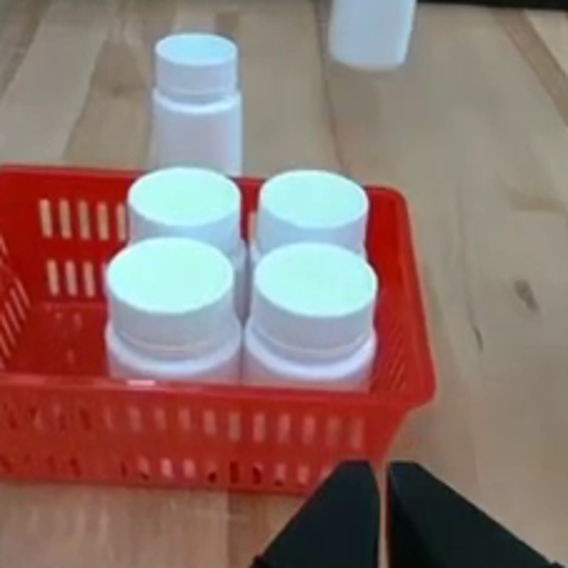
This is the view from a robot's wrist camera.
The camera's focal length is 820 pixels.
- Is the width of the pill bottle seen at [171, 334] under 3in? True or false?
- True
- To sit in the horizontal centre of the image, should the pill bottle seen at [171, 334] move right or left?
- Right
